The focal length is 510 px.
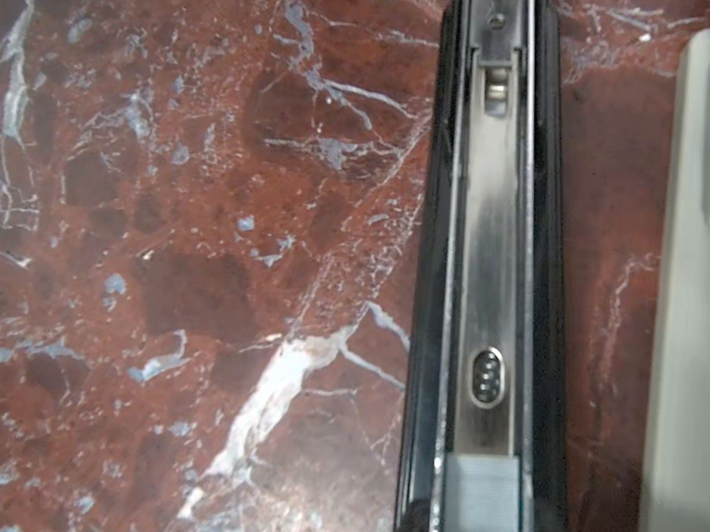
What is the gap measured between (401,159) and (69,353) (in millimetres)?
98

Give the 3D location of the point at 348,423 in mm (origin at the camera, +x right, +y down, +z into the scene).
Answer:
(0, 35, 126)

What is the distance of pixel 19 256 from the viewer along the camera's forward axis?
0.168 m

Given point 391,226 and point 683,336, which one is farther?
point 391,226

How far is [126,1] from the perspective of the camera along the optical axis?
0.179 metres

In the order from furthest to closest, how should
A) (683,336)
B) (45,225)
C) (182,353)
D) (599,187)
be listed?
(45,225)
(182,353)
(599,187)
(683,336)

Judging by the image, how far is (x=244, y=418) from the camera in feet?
0.443

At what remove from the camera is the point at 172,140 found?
16.1 centimetres

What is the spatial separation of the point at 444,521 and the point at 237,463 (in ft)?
0.230

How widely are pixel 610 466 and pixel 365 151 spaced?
0.311 ft

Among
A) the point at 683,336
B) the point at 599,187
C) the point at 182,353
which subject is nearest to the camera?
the point at 683,336

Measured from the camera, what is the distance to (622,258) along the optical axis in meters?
0.112

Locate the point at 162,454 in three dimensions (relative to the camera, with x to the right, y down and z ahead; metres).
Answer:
(-0.044, 0.042, 0.140)

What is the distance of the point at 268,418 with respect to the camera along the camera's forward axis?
0.436ft

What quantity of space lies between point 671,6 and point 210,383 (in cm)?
15.3

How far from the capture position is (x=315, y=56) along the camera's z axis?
0.501ft

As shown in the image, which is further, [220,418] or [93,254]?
[93,254]

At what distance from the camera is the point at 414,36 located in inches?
5.66

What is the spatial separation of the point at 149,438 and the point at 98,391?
0.062 ft

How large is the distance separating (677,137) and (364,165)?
0.081 metres

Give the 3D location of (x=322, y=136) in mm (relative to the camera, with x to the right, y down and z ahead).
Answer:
(-8, -34, 146)

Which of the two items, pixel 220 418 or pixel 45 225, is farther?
pixel 45 225

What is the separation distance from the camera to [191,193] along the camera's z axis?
155mm
